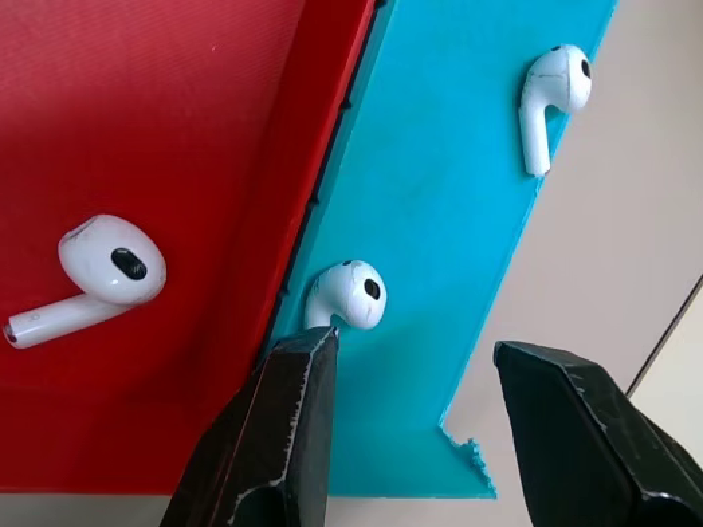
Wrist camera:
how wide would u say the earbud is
About 1.7 centimetres.

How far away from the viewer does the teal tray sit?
It's about 13.0 centimetres away.

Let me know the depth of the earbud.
Roughly 11.1 centimetres from the viewpoint.

